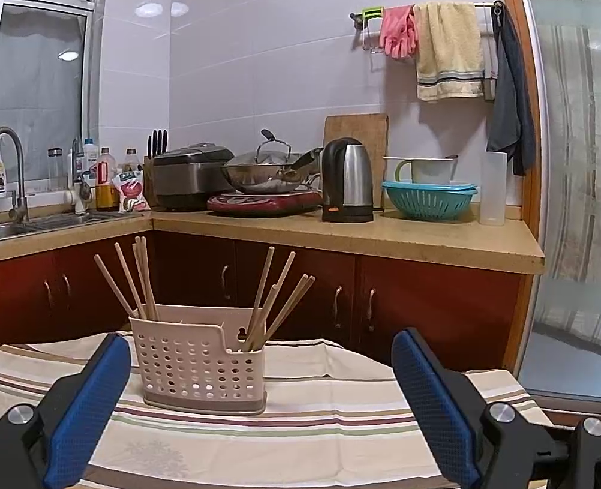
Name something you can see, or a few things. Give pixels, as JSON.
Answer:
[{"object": "sliding glass door", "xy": [600, 171]}]

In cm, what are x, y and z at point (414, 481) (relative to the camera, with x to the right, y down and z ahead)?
(14.0, 27.4, 35.0)

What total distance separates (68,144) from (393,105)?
1.520 metres

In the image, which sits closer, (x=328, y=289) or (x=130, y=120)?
(x=328, y=289)

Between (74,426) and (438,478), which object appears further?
(438,478)

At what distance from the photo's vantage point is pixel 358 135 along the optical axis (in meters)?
1.329

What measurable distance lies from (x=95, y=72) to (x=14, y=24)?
53.4 centimetres

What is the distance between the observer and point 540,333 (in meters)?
1.325

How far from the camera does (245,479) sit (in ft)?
1.179

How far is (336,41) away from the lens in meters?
1.327

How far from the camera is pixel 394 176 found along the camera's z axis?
112.0 cm

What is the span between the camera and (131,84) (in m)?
1.623

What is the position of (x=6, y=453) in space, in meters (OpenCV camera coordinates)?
(-0.062, 0.047, 0.051)

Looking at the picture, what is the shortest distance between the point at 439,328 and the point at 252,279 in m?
0.510

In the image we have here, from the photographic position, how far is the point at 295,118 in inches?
58.57

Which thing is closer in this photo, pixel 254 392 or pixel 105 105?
pixel 254 392

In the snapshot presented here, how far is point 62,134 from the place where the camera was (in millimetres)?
1481

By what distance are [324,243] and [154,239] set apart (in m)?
0.651
